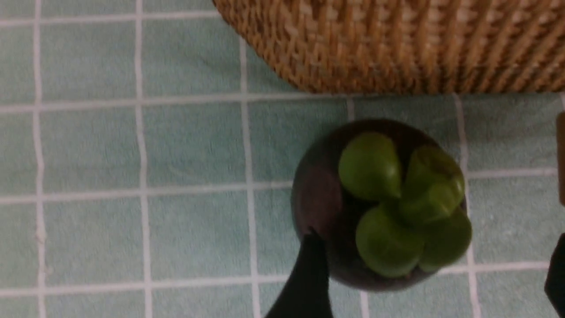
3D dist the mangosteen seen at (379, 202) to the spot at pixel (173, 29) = 13.0 cm
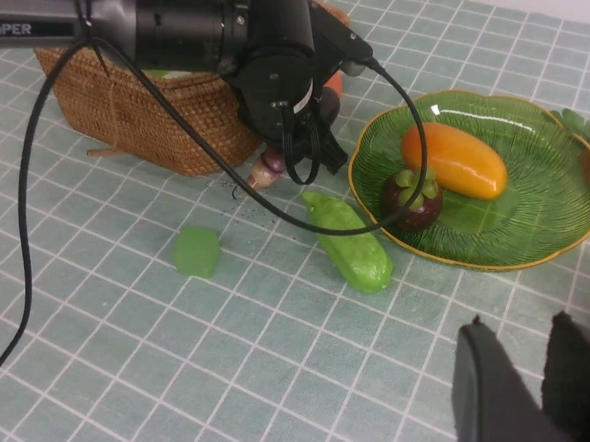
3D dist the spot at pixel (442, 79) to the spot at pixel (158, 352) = 49.1 cm
